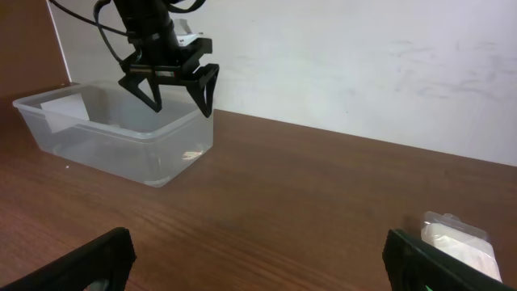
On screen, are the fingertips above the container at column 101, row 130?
nope
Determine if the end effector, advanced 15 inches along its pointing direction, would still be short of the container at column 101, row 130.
nope
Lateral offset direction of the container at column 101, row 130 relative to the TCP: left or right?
left
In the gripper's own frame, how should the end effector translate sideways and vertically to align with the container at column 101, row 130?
left: 9.3 inches / down: 2.9 inches
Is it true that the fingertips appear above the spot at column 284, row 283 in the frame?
yep
